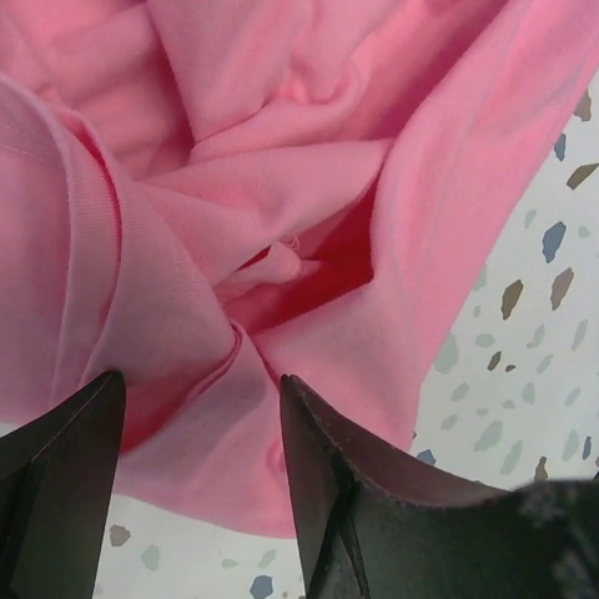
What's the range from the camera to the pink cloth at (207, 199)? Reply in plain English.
The distance from the camera to the pink cloth comes out to 132 mm.
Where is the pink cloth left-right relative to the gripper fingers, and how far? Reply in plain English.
Measured sideways from the fingers, the position of the pink cloth is 3 mm right.
